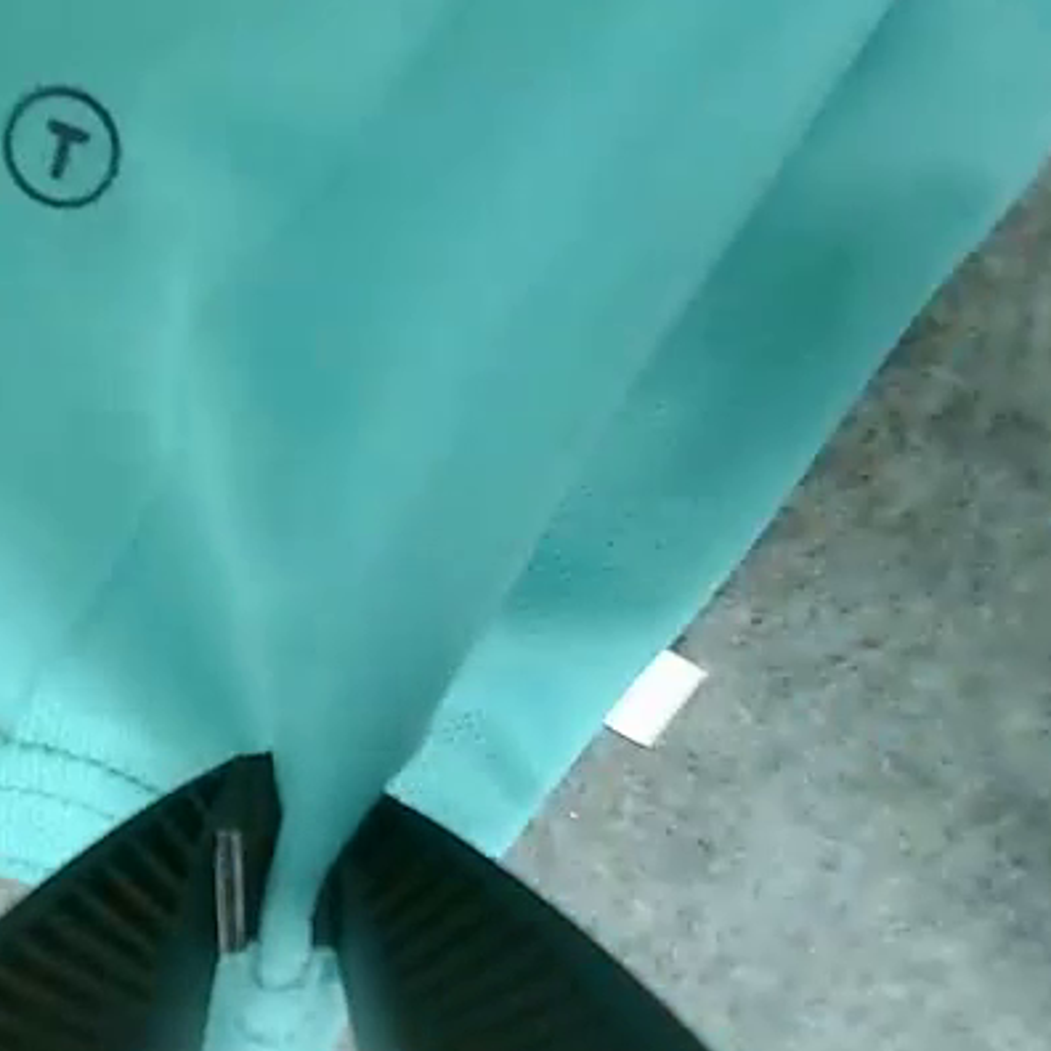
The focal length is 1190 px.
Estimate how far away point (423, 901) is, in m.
0.109
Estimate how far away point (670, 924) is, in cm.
19.0
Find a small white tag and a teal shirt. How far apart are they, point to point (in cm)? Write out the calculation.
Small white tag: at (643, 712), depth ≈ 17.1 cm
Teal shirt: at (78, 375), depth ≈ 13.2 cm
Offset across the image ≈ 8.3 cm
Depth offset = 17.1 - 13.2 = 3.9 cm
Total distance = √(offset across the image² + depth offset²) = √(8.3² + 3.9²) = 9.2 cm
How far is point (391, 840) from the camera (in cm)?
11.9
